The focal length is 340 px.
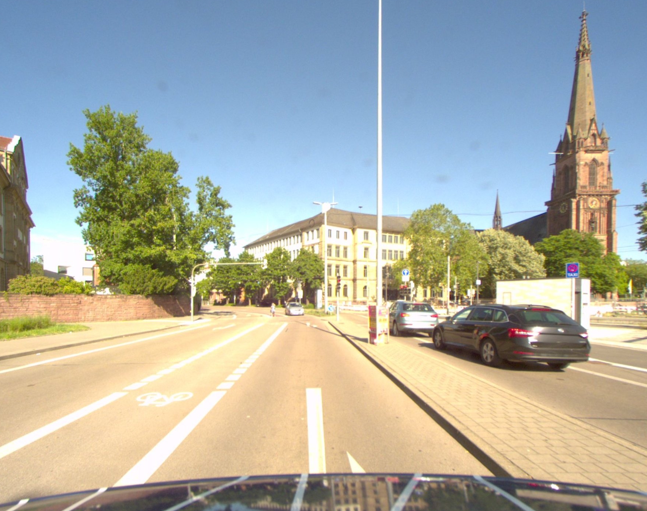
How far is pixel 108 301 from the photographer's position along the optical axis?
26.5m

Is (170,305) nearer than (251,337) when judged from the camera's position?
No

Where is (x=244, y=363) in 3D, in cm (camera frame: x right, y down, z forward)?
(-223, 303, 896)

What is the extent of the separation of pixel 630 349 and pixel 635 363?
3.16m

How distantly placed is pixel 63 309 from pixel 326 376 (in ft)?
82.2

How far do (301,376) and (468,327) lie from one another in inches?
182

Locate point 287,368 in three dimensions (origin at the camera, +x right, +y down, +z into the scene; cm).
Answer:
(-96, 290, 828)

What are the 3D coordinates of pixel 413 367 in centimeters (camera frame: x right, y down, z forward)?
(204, 257, 754)

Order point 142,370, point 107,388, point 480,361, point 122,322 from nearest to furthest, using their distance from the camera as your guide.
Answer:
point 107,388 → point 142,370 → point 480,361 → point 122,322

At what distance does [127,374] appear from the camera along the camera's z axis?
7.73 meters

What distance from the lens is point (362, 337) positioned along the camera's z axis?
45.3 feet

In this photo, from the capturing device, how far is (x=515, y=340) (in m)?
7.08

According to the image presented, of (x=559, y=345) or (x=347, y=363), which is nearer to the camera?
(x=559, y=345)

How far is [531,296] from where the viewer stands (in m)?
19.1

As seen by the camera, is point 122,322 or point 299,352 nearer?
point 299,352

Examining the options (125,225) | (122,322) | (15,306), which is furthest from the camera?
(125,225)

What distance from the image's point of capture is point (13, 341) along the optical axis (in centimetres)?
1286

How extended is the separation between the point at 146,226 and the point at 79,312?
9907 mm

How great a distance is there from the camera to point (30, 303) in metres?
21.7

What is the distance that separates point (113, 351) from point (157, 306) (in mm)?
21508

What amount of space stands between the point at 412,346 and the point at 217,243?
28.9 m

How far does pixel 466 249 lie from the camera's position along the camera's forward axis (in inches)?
2509

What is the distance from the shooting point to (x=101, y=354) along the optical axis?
36.2ft
